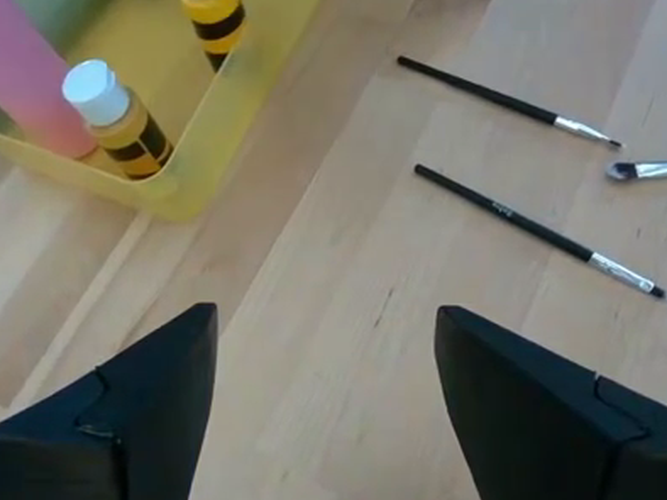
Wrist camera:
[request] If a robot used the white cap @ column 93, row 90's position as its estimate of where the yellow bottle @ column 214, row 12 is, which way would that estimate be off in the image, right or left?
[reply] left
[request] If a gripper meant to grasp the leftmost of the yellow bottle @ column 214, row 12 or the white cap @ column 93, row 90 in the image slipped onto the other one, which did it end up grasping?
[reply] the yellow bottle
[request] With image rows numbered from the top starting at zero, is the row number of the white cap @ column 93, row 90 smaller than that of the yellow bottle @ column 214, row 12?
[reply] no
